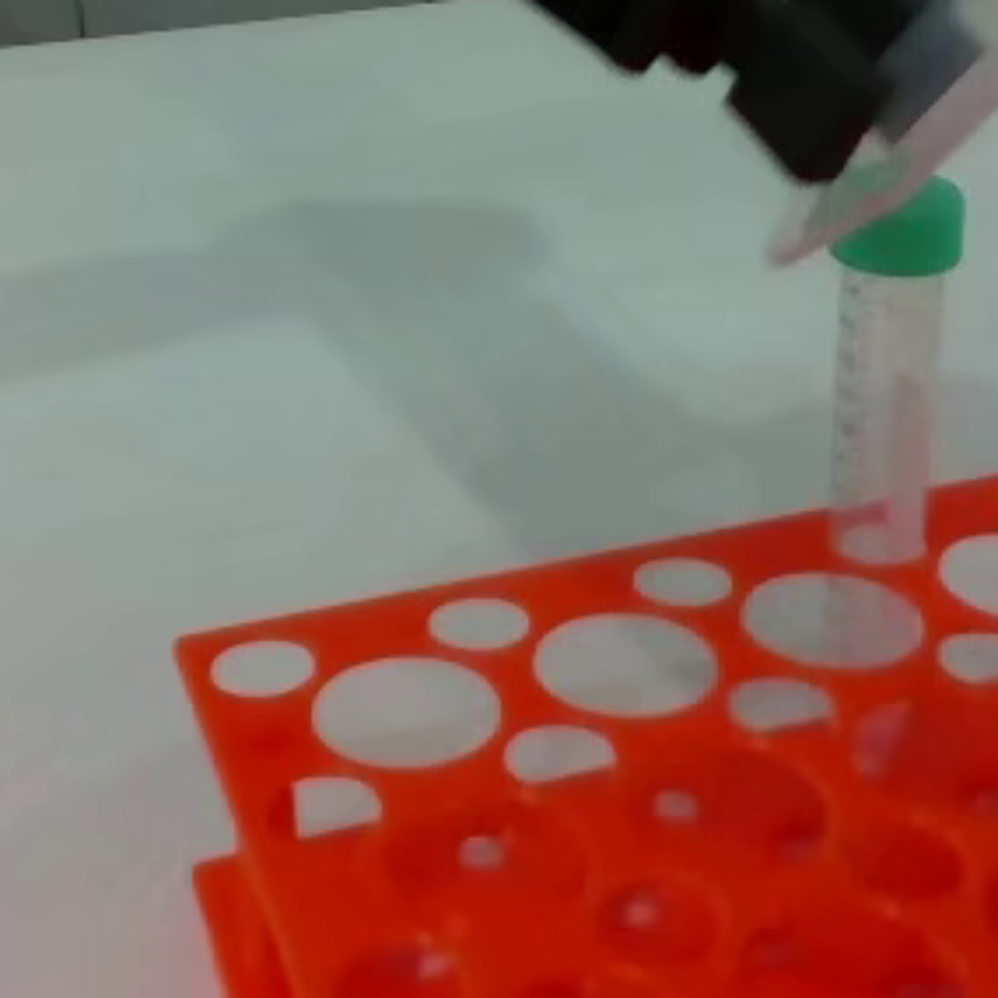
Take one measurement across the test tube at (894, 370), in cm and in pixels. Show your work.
Actual size ≈ 1.6 cm
Endpoints: (838, 365), (936, 374)
Apparent size = √((936 − 838)² + (374 − 365)²) = 98 px
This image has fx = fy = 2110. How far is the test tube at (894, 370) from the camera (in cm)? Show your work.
Depth = focal length × actual size ÷ apparent size = 2110 × 1.6 ÷ 98 = 34.4 cm
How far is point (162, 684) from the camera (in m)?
0.443
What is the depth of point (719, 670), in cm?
34.8
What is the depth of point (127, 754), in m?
0.423
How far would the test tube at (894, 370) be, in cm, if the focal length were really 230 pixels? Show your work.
Depth = focal length × actual size ÷ apparent size = 230 × 1.6 ÷ 98 = 3.8 cm
